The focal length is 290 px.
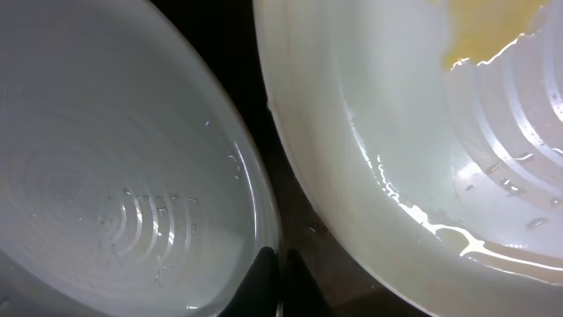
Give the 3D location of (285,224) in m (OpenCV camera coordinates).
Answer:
(0.002, 0.025, 0.105)

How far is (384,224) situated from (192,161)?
0.215 feet

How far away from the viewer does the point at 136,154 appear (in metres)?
0.10

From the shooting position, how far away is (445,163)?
0.08 metres

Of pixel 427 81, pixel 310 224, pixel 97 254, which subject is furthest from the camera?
pixel 97 254

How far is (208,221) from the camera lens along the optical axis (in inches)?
4.26

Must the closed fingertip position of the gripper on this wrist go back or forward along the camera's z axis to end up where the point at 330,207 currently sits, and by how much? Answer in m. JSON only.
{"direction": "back", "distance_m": 0.022}

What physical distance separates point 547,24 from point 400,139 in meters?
0.04

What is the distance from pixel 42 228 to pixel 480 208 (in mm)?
175

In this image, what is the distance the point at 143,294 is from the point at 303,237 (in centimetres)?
8.5

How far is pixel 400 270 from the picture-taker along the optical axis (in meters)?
0.08

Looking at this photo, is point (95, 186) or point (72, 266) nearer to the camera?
point (95, 186)

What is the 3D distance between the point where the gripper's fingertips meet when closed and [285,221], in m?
0.01

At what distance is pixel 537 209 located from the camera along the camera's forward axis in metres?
0.08

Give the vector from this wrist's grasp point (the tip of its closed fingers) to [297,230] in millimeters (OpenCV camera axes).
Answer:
(7, -8, 11)

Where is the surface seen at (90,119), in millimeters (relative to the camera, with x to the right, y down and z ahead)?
(-67, -14, 101)

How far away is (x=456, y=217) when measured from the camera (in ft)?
0.28

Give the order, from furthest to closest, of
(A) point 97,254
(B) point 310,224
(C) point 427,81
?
(A) point 97,254
(B) point 310,224
(C) point 427,81

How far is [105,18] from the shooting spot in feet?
0.28

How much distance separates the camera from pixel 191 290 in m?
0.12

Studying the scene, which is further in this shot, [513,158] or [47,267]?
[47,267]

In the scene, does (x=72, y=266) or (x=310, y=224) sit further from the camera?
(x=72, y=266)

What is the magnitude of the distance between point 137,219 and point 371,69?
0.341ft

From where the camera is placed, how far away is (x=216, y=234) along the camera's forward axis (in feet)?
0.36

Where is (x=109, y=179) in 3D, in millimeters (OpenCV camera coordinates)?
(-66, 8, 110)

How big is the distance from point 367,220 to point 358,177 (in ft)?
0.04

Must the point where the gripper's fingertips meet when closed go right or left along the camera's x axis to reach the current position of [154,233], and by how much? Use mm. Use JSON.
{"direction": "left", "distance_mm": 51}
